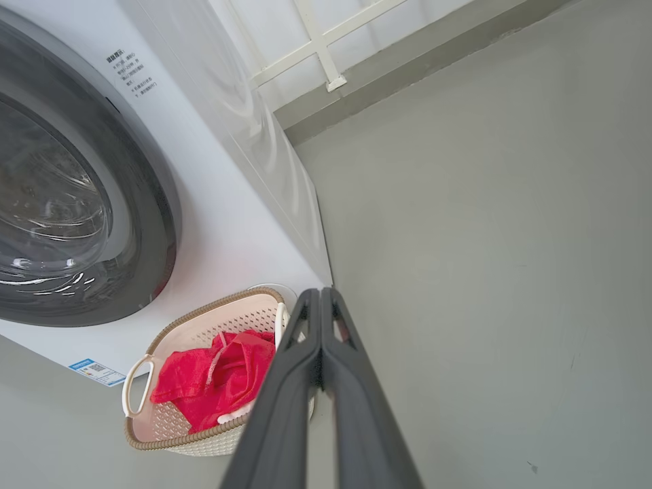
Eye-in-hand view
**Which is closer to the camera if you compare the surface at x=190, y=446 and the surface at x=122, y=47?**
the surface at x=122, y=47

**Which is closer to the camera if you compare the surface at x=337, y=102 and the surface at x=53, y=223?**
the surface at x=53, y=223

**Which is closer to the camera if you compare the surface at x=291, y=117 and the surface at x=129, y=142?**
the surface at x=129, y=142

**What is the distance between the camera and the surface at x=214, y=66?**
0.483 meters

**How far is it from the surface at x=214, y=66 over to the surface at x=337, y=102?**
0.624 meters

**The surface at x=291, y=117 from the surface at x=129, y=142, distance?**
0.832 meters

